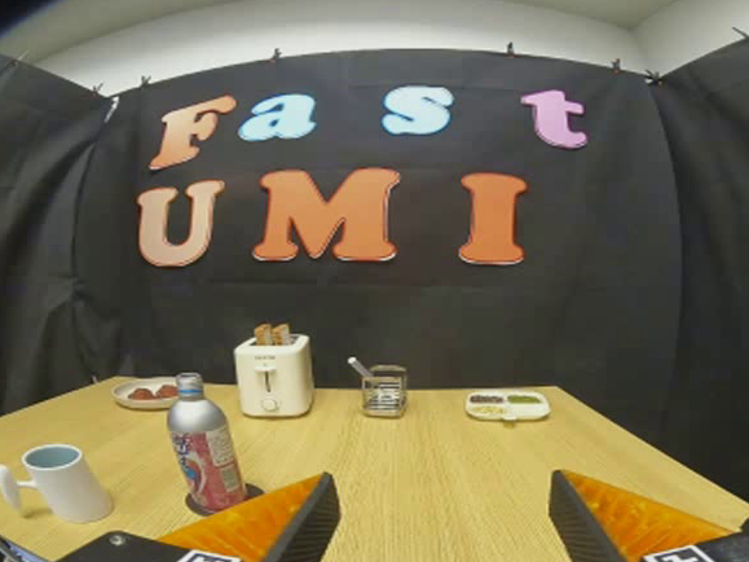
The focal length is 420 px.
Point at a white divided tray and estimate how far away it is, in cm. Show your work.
Position in the image: (498, 403)
Endpoints: (465, 405), (549, 405)
Size in the image = 549 - 465 = 84 px
Physical size: about 16.9 cm
Distance = focal length * physical size / size in the image = 420 * 16.9 / 84 = 84.5 cm
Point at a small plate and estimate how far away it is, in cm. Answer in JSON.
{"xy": [153, 383], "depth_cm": 82.5}
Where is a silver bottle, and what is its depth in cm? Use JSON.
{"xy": [198, 429], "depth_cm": 33.0}
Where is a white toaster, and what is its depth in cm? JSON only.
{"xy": [273, 367], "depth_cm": 71.6}
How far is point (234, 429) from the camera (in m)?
0.663
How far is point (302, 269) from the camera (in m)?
0.954
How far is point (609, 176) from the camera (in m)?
0.928
